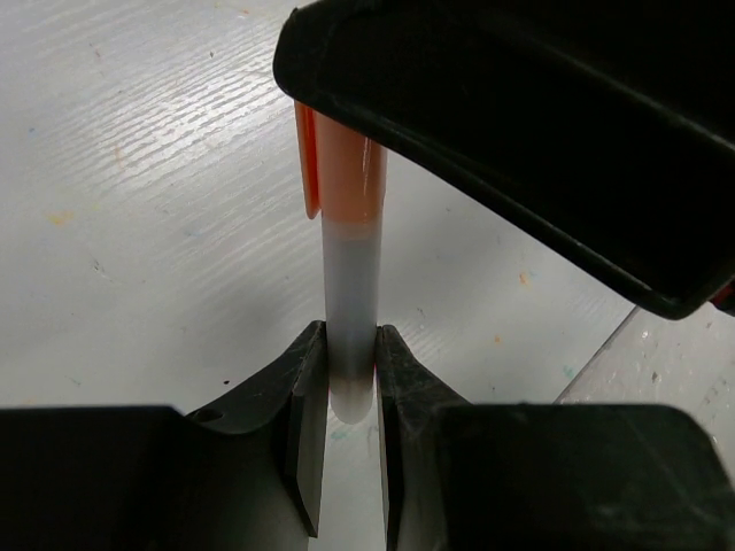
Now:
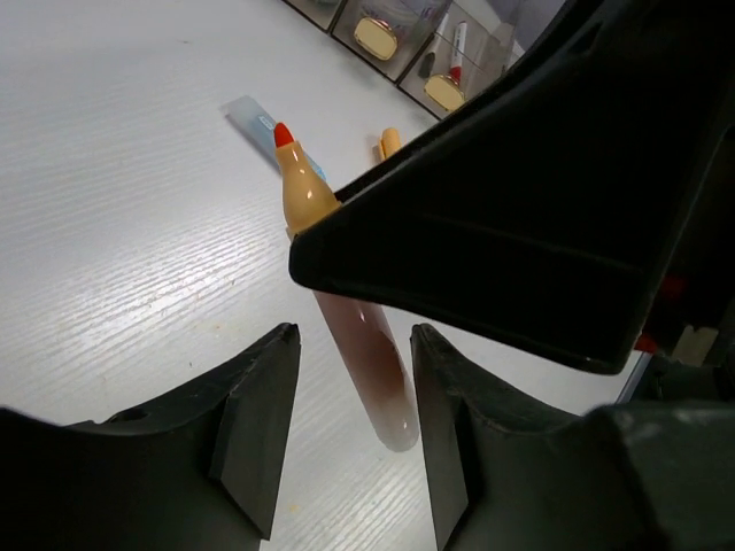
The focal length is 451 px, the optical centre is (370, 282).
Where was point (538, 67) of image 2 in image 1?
moved
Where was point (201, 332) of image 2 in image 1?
[230, 17]
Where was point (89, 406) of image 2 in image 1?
[88, 89]
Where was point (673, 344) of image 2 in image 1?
moved
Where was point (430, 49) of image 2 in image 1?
out of view
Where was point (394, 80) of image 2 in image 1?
out of view
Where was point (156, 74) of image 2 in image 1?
out of view
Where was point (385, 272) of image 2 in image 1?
moved
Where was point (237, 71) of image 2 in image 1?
out of view
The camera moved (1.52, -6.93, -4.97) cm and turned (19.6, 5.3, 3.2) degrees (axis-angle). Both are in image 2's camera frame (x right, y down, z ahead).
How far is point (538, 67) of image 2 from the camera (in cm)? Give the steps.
Match in image 1: it moved, so can't triangulate
Depth ≈ 9.2 cm
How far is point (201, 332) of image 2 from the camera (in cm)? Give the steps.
Match in image 1: (230, 17)
Lens distortion: small
With the camera's turn undone = (230, 17) rotated by (-19.6, -5.3, -3.2) degrees = (194, 199)
Disparity in y = 199 − 332 = -133 px
Pixels from centre = 199 − 282 = -83 px
Depth = (focal length × move down − pixels from centre × move ahead) ÷ disparity = (451 × (-6.93) − (-83) × (-4.97)) ÷ (-133) = (-3125.43 − 412.51) ÷ (-133) = -3537.94 ÷ (-133) = 26.6 cm
